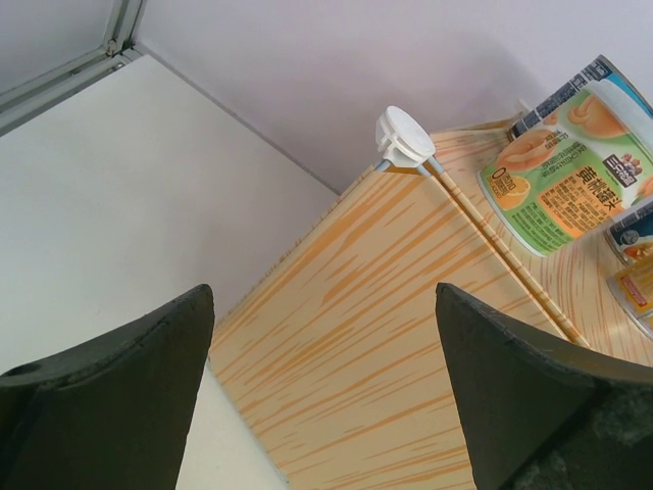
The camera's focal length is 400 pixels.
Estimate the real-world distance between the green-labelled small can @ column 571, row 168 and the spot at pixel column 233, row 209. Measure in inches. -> About 16.7 in, straight-line.
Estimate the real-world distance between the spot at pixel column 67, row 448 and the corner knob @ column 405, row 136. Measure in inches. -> About 7.4 in, straight-line.
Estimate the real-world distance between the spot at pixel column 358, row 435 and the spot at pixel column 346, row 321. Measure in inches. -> About 3.9 in, straight-line.
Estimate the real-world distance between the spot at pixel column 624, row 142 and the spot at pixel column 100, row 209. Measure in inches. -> About 18.2 in, straight-line.
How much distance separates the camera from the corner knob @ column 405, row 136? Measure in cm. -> Approximately 20.6 cm.
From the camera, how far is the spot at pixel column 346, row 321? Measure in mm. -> Maybe 281 mm.
